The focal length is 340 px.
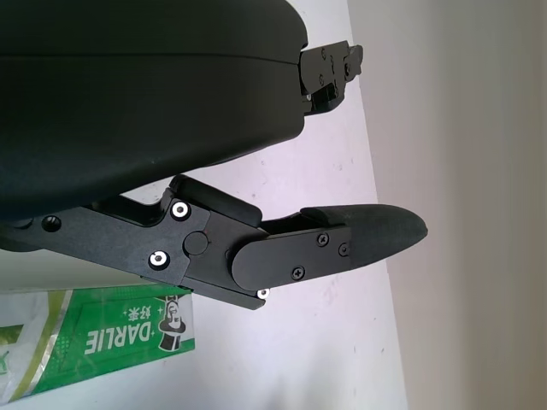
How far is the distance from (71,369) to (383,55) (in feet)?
1.28

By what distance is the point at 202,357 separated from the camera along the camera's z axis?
168 mm

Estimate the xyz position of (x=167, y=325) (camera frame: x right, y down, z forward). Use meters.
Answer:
(-0.040, 0.046, 0.125)

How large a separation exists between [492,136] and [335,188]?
187 millimetres

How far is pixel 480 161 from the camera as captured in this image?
1.173 feet

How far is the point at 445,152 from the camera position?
1.211 ft

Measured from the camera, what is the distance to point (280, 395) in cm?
21.6

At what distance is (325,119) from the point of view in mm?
299

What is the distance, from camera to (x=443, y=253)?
1.309ft

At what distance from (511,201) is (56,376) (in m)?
0.41

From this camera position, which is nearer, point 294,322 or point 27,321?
point 27,321

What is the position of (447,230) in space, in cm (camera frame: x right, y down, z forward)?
(20.4, 3.3, 39.0)

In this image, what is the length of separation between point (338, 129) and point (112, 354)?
10.56 inches

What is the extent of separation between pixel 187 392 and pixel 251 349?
0.05 metres

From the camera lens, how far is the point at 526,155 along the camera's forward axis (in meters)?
0.34

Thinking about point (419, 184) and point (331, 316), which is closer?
point (331, 316)

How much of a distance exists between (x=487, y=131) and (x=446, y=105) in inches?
1.94

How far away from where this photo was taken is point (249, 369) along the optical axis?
0.19 metres

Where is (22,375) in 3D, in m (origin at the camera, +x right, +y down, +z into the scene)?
(-0.065, 0.045, 0.087)

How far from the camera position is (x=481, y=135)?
1.150 feet

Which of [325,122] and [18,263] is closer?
[18,263]

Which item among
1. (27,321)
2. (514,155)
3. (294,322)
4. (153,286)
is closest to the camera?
(27,321)

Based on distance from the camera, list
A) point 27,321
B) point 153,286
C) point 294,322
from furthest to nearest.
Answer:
point 294,322, point 153,286, point 27,321
